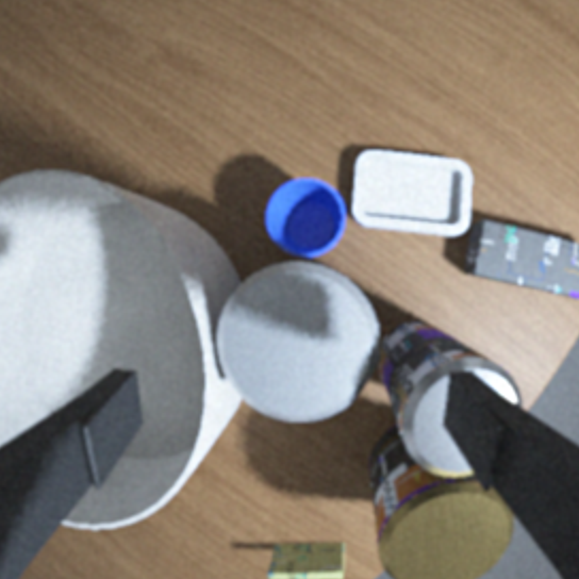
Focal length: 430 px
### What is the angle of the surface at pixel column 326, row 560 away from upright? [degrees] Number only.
0

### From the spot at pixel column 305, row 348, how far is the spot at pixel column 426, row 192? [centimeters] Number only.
15.6

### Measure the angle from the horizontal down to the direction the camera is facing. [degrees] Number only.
83

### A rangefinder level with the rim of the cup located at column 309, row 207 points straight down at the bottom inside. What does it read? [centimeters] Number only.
4.7

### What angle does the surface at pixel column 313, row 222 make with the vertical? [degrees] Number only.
90

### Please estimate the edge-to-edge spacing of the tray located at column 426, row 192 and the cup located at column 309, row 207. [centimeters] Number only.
1.0

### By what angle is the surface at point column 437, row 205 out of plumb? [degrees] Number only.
90

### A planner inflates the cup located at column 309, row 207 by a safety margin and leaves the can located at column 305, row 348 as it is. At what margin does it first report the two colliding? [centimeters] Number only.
0.4

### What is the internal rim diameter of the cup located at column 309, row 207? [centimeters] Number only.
4.2

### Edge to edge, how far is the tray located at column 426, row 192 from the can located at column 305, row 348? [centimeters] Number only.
3.5

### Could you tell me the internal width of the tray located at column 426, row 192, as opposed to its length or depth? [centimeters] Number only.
3.9

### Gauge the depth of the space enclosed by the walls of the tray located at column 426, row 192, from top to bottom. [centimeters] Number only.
1.1

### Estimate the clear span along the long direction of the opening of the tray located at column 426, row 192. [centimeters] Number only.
6.8

